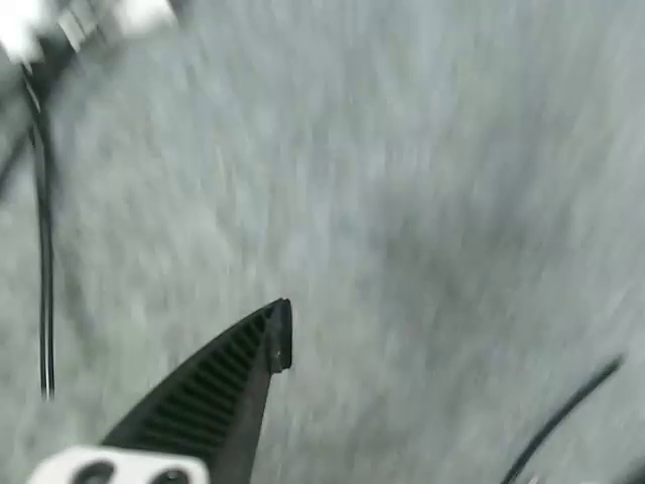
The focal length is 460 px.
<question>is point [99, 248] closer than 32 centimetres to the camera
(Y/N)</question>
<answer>Y.</answer>
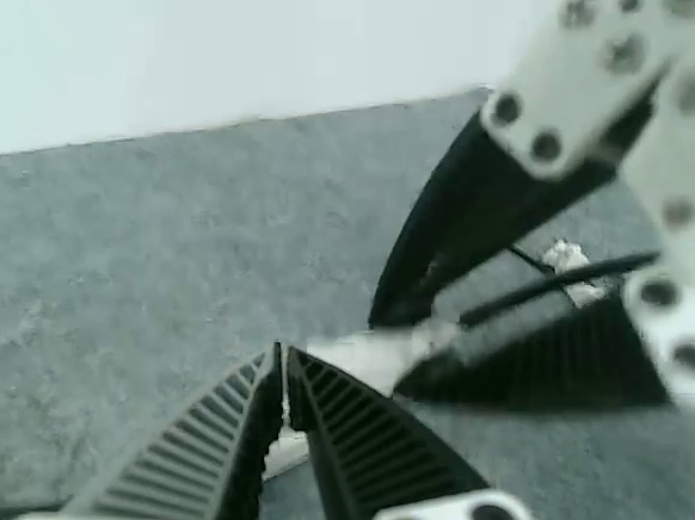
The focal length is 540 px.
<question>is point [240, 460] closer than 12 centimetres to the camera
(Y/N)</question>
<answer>Y.</answer>
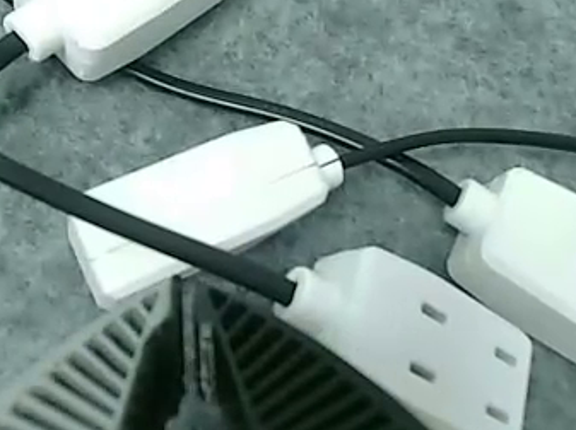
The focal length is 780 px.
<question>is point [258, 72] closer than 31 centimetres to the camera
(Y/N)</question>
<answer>Y.</answer>
